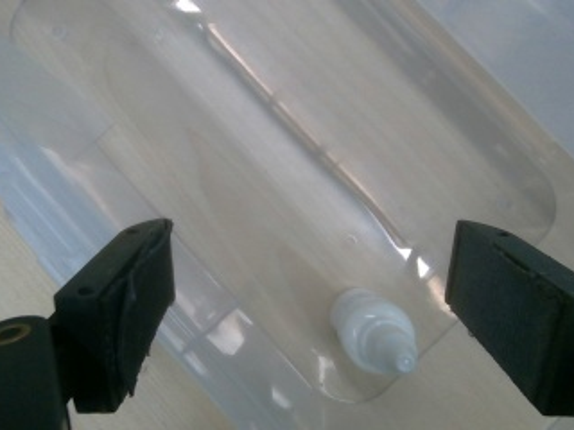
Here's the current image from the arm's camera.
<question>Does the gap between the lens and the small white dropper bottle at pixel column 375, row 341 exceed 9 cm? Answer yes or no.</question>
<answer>Yes.</answer>
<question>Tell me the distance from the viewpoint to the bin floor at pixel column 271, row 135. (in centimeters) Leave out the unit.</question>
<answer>22.3</answer>
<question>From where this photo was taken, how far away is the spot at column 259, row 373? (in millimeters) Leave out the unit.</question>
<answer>214</answer>
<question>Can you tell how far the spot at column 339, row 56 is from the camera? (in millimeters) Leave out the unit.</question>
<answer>227</answer>
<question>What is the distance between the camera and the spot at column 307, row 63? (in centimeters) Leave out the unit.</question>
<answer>22.6</answer>
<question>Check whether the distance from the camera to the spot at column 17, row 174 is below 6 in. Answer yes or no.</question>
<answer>No.</answer>
